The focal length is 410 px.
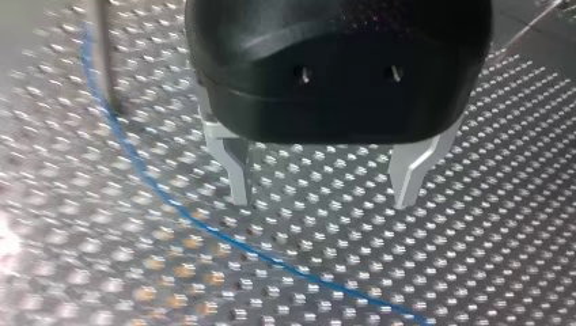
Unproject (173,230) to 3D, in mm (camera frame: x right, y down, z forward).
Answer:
(-82, 37, 284)

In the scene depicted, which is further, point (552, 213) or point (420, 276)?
point (552, 213)

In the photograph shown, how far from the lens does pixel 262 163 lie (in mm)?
327

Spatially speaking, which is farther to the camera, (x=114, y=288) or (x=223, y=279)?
(x=223, y=279)

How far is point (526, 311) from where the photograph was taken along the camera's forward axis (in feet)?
1.18

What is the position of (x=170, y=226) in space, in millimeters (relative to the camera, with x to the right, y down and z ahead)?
(-84, 35, 284)

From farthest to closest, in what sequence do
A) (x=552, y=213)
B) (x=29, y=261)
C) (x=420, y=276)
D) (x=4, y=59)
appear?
(x=552, y=213), (x=420, y=276), (x=4, y=59), (x=29, y=261)

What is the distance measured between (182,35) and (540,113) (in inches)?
15.79

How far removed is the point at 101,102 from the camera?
0.972ft

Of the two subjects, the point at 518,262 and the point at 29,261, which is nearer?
the point at 29,261

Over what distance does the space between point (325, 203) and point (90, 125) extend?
0.18 m

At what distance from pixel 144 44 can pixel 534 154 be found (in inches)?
15.90

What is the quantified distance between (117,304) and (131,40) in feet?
0.66

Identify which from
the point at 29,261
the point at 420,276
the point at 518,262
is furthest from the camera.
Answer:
the point at 518,262

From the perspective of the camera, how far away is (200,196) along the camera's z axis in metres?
0.30

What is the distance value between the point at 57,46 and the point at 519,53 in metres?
0.50

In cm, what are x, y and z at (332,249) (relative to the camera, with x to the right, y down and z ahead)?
(3.1, 5.7, 31.9)

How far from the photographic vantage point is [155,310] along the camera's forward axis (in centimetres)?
26.1

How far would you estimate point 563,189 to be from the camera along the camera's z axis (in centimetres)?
43.9

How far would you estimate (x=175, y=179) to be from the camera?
11.73 inches

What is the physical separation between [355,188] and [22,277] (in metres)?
0.24

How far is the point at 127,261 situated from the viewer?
0.875 ft

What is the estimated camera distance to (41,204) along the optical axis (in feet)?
0.86
